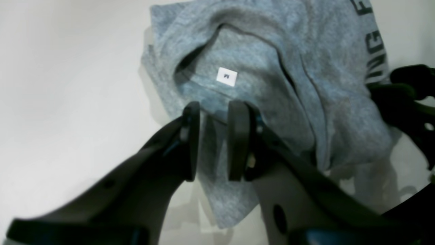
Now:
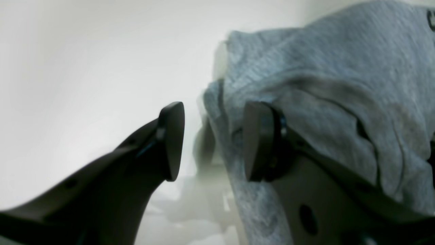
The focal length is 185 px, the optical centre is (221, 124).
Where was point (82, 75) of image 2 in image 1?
[21, 48]
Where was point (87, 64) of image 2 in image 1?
[26, 38]
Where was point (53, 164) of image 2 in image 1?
out of view
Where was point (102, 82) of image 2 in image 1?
[42, 55]
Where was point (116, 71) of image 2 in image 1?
[56, 43]
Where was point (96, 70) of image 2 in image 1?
[36, 43]
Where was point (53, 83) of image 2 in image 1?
out of view
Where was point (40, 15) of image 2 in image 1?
out of view
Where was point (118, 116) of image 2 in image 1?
[60, 87]
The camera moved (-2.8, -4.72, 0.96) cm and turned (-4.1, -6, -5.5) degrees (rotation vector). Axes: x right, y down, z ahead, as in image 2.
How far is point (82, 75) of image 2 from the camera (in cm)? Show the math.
Match in image 1: (21, 48)
Lens distortion: too large to triangulate
Estimated depth ≈ 14.5 cm
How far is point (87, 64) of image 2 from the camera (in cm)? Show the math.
Match in image 1: (26, 38)
Lens distortion: too large to triangulate
Estimated depth ≈ 14.6 cm
